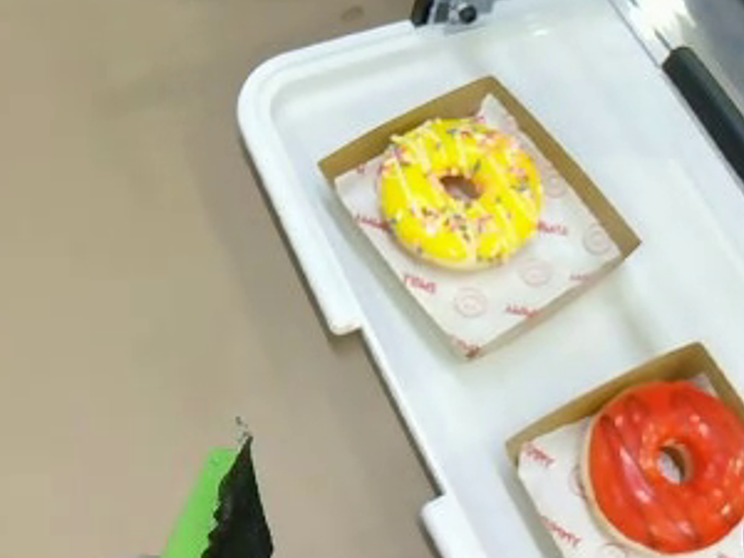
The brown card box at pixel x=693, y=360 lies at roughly 19 inches from the camera.
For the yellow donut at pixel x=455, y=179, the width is 4 inches.
